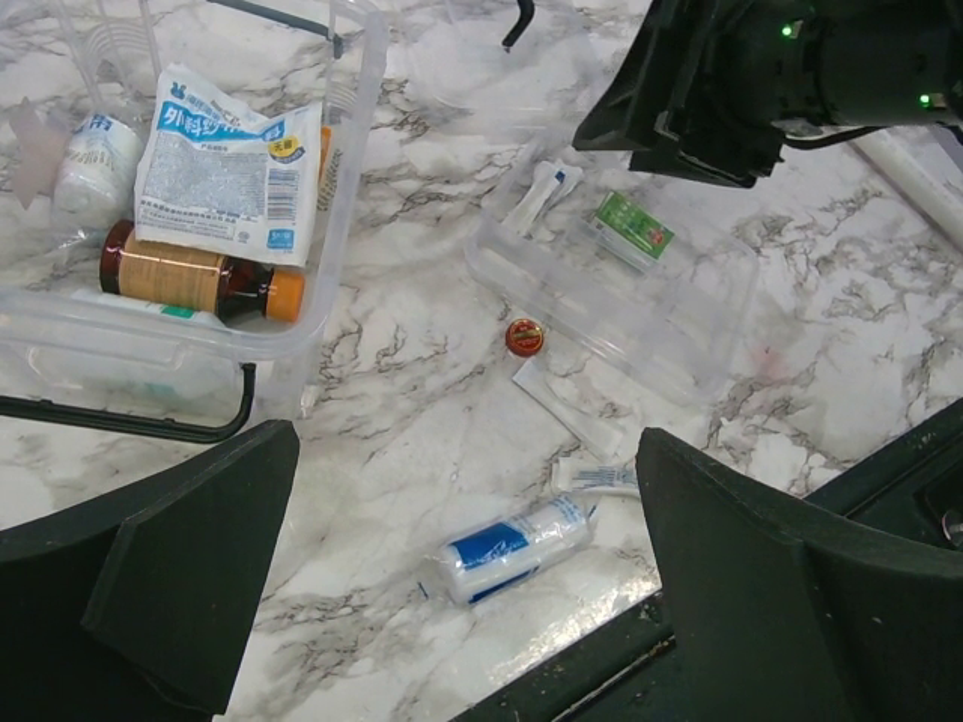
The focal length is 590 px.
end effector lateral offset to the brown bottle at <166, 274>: left by 6.3 inches
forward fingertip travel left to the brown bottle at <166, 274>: 6.0 inches
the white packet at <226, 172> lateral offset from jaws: left by 5.3 inches
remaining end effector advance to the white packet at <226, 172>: 8.1 inches
